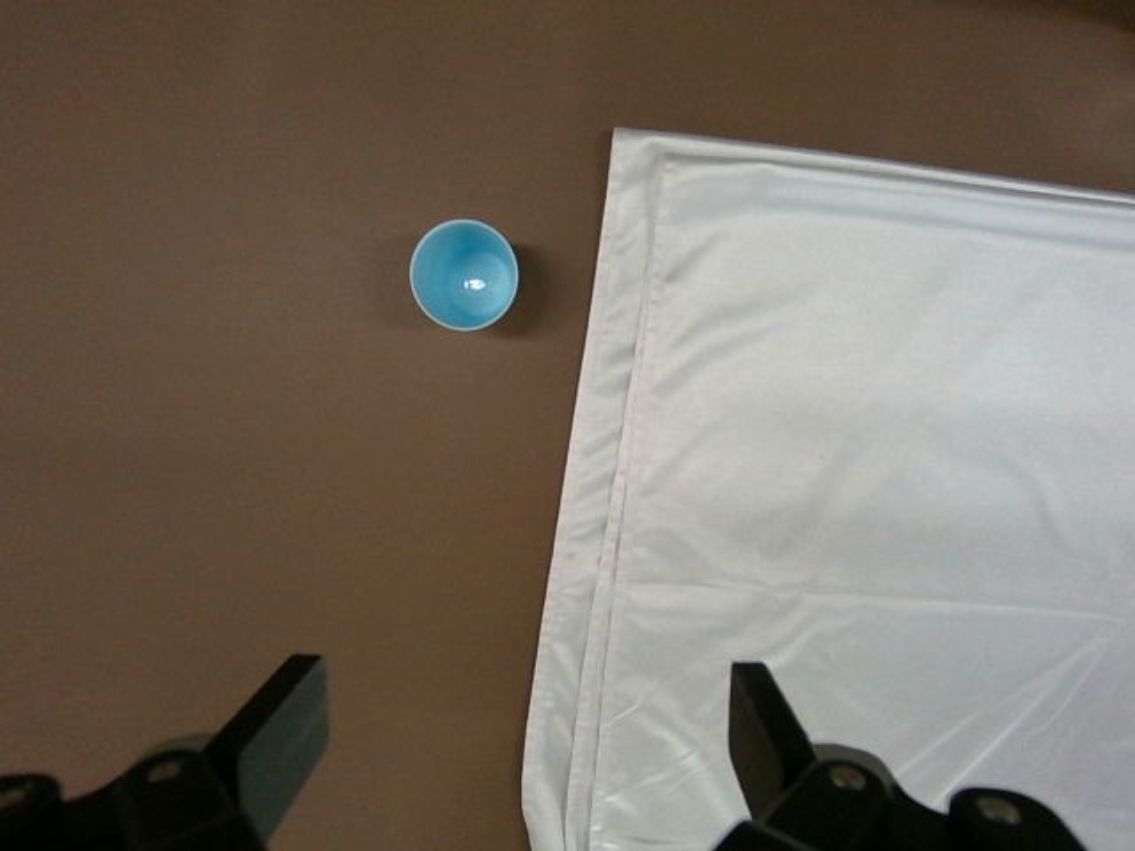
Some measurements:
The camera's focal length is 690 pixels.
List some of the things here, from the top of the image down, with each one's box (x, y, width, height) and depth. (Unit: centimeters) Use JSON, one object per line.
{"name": "white folded cloth", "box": [523, 131, 612, 720], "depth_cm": 57.8}
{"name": "blue cup", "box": [410, 220, 108, 112], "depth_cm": 56.2}

